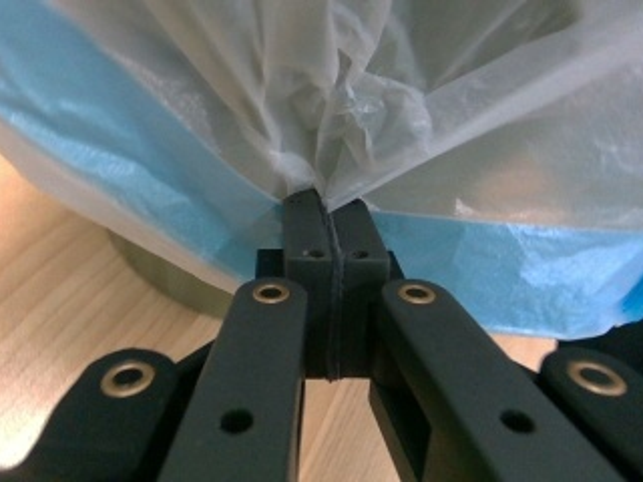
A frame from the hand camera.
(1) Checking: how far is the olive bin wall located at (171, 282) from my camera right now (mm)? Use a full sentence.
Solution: From where the picture was taken, the olive bin wall located at (171, 282) is about 180 millimetres away.
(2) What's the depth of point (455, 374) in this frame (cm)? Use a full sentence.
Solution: Point (455, 374) has a depth from the camera of 6.1 centimetres.
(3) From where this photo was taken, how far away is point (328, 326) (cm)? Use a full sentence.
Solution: The z-distance from the camera to point (328, 326) is 8.7 centimetres.
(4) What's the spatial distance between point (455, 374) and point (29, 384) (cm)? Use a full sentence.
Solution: A string stretched from point (455, 374) to point (29, 384) would measure 15.4 centimetres.
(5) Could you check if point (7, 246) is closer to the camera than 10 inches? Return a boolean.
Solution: true
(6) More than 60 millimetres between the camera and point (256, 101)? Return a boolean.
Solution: true
